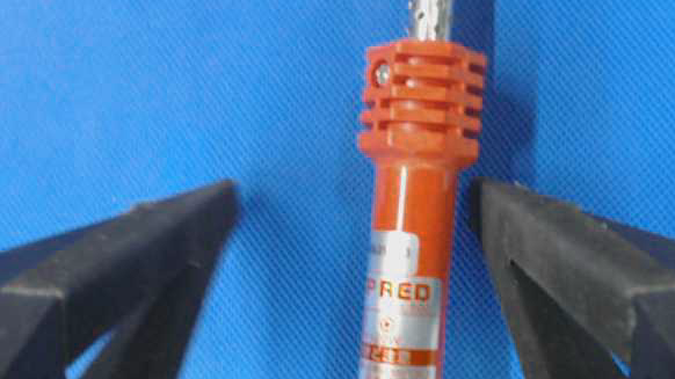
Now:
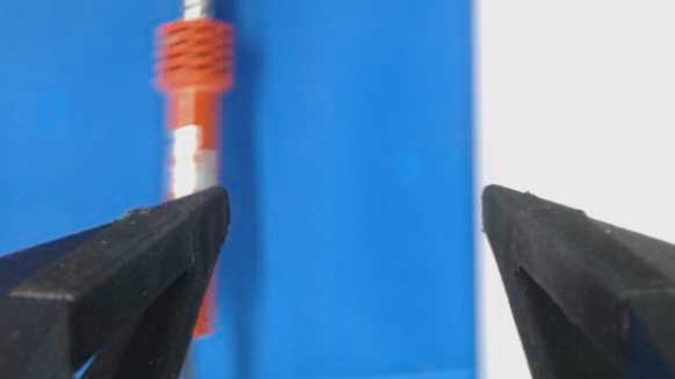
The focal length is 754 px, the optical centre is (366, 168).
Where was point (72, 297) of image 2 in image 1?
on the gripper
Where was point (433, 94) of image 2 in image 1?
out of view
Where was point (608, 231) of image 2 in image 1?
on the gripper
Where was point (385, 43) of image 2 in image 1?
out of view
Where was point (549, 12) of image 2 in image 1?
out of view
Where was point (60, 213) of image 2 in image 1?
hidden
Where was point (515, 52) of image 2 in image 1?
out of view
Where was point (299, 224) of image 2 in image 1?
out of view
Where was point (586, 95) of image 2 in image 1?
out of view
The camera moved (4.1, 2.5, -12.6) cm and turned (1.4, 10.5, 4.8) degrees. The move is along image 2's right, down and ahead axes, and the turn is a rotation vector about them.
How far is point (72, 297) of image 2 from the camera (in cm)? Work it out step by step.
Match in image 1: it moves with the camera, so can't triangulate
Depth by eye ≈ 8.3 cm
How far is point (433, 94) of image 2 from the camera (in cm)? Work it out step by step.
Match in image 1: out of view, so can't triangulate
Depth by eye ≈ 28.9 cm
